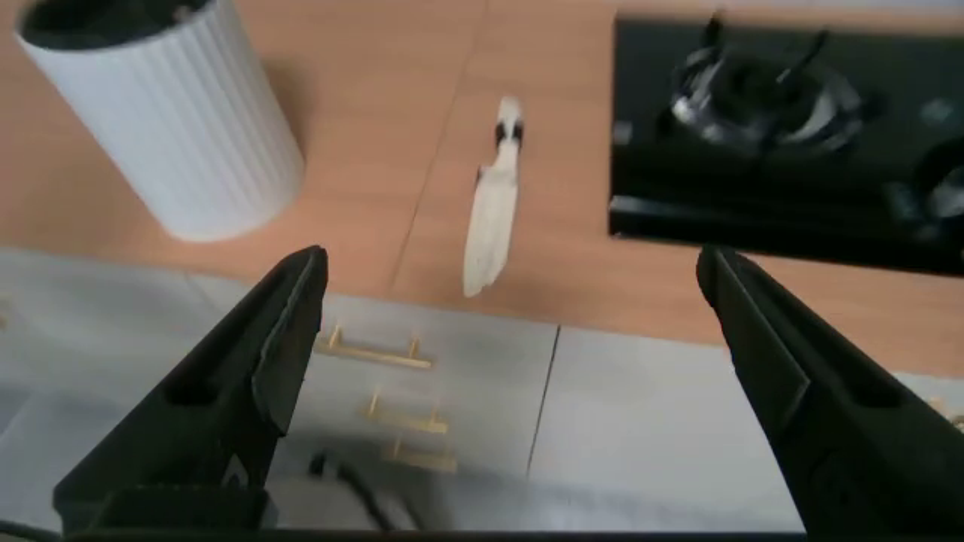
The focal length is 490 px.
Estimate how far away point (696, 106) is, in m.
0.555
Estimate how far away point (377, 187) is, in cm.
50.8
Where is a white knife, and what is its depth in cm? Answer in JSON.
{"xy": [497, 185], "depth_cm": 48.6}
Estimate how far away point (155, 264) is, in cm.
49.1
